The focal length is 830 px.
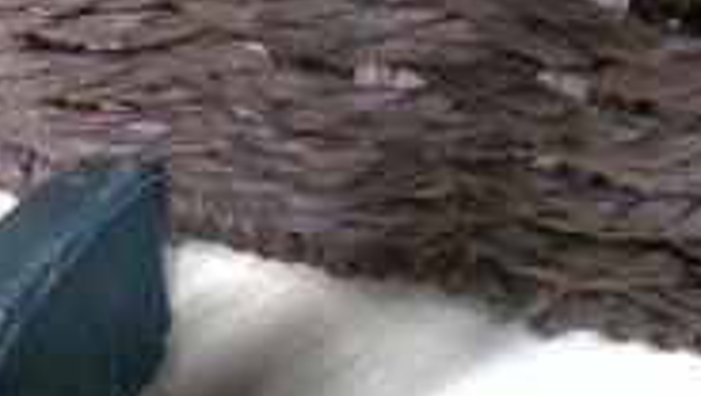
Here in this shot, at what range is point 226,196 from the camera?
8.9cm

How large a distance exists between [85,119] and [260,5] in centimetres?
2.9

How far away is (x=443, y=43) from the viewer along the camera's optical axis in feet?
0.203

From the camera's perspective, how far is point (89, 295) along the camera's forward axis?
0.077m

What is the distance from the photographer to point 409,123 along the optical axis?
0.236ft

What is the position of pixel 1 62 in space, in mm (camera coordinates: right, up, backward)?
(-33, 13, -81)

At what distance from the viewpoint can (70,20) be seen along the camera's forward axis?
0.073 m

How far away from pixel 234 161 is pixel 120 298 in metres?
0.017

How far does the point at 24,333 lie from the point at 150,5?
2.8 cm

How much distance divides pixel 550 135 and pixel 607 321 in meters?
0.042

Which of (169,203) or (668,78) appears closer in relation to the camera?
(668,78)

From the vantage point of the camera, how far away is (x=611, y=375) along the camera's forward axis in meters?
0.102

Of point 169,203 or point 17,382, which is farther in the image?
point 169,203

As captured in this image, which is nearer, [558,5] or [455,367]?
[558,5]

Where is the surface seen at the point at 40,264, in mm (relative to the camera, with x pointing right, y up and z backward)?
(-25, -5, -71)

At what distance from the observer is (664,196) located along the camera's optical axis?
0.072 metres

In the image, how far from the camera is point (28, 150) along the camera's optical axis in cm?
9.5

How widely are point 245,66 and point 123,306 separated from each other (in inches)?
1.12

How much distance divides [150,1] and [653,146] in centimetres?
4.3

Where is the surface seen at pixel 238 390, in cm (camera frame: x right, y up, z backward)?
(-1.4, -2.4, -10.6)

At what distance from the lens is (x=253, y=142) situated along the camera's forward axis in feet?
0.265
